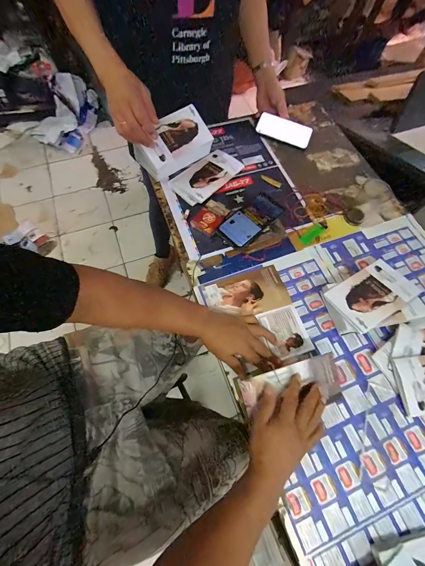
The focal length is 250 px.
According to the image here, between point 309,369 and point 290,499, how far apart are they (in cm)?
20.9

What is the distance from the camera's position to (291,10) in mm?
1695

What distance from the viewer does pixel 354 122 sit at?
2.888ft

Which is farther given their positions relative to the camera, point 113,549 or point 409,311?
point 409,311

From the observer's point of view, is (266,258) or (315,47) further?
(315,47)

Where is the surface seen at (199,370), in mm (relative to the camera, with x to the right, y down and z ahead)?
(-59, 409, 1168)

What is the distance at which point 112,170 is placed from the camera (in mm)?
1681

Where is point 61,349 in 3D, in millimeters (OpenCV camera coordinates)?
(-270, 119, 450)

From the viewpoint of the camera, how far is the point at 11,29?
4.725 ft

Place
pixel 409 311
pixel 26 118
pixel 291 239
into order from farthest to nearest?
1. pixel 26 118
2. pixel 291 239
3. pixel 409 311

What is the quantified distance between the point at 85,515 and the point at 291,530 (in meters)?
0.31

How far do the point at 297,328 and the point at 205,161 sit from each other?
0.51 m

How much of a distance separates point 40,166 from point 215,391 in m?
1.83

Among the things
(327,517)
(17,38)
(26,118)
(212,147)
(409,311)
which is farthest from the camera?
(26,118)

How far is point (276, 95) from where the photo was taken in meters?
0.74

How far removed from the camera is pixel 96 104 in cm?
169.2

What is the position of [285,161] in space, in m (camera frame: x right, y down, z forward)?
(0.210, -0.349, 0.718)

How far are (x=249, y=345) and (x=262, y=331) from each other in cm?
4.1

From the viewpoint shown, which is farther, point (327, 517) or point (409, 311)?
point (409, 311)

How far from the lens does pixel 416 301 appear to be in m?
0.51

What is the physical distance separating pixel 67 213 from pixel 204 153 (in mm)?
1252

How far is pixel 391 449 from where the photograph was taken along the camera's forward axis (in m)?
0.44

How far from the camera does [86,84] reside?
5.269 feet
